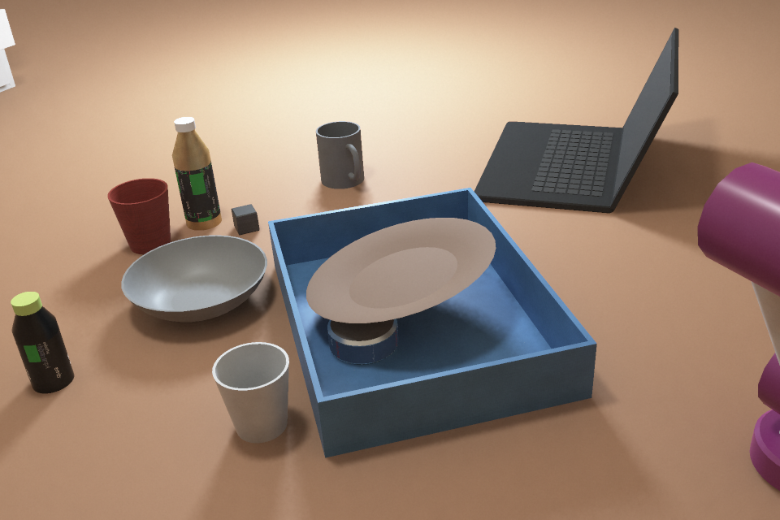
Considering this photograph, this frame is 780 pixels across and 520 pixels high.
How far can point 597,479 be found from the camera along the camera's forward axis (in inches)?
31.05

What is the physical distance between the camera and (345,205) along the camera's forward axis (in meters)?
1.32

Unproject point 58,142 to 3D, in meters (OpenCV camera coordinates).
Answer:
(-0.672, -0.238, 1.636)

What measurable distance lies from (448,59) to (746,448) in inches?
53.16

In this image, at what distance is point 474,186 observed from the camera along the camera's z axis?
135.8cm

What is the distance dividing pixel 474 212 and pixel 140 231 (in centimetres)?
49.5

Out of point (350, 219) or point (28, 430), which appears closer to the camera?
point (28, 430)

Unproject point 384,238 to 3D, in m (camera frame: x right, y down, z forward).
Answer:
(-0.007, -0.030, 1.113)

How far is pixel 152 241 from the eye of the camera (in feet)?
3.97

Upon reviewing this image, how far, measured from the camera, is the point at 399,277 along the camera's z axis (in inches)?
40.35

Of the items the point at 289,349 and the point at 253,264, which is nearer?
the point at 289,349

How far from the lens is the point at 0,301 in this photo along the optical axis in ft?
3.71

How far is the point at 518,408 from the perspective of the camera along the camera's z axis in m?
0.87

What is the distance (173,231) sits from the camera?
4.195 ft

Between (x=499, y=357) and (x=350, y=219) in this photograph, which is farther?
(x=350, y=219)

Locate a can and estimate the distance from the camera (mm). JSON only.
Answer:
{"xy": [362, 340], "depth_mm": 941}

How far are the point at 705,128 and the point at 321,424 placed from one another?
3.439ft

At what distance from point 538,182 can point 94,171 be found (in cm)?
81.5
